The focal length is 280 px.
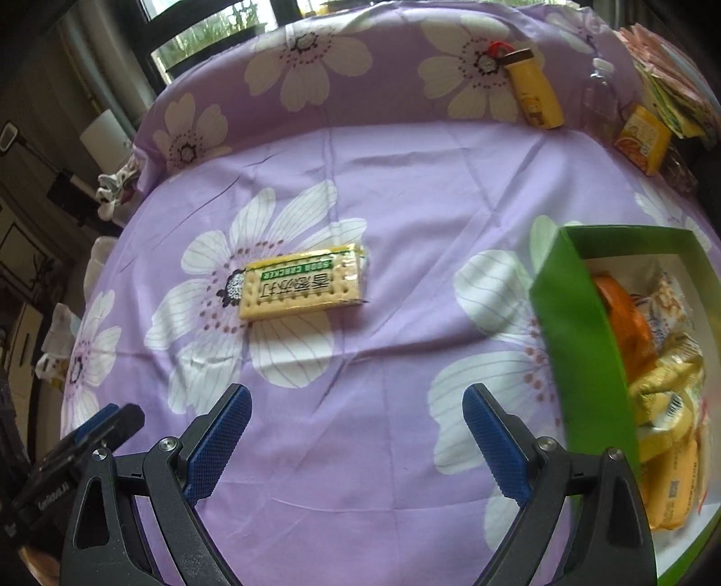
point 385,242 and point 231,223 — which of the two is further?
point 231,223

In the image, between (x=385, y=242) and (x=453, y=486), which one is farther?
(x=385, y=242)

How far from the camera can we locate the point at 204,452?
6.9 centimetres

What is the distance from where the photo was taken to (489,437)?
3.34 inches

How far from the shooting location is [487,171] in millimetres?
262

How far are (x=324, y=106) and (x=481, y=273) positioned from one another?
39.4cm

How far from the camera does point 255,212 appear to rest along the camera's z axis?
11.72 inches

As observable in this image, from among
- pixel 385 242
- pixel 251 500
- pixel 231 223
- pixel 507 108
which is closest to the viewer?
pixel 251 500

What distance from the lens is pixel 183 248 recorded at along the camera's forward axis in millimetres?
298

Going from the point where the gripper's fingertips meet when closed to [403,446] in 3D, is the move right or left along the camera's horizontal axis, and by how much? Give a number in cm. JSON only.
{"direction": "right", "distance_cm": 2.7}

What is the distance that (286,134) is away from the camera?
1.278 feet

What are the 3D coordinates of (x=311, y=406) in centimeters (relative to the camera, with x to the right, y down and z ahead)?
(-3.3, 6.8, 18.4)

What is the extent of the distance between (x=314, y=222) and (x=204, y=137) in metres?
0.406

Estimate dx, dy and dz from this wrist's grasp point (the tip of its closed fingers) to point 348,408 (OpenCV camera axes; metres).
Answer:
(-0.008, 0.030, 0.049)

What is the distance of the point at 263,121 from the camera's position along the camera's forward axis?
0.404 meters

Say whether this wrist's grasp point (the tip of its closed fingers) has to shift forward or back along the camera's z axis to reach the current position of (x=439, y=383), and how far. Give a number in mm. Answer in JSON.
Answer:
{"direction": "forward", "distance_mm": 45}

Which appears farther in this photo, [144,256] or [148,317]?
[144,256]

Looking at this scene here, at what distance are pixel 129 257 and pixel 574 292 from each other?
0.526 meters

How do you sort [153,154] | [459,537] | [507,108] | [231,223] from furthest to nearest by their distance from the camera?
[153,154], [507,108], [231,223], [459,537]

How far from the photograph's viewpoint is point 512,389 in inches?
6.28

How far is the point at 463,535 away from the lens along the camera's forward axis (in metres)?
0.119

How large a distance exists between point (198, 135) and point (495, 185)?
21.73 inches

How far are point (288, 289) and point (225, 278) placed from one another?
0.090 metres

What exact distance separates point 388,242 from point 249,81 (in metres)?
0.426

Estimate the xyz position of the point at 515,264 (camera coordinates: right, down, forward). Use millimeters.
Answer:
(125, -35, 195)

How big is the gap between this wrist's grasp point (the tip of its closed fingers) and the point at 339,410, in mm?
60

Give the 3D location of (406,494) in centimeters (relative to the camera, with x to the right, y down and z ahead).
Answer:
(3.0, 11.5, 14.3)
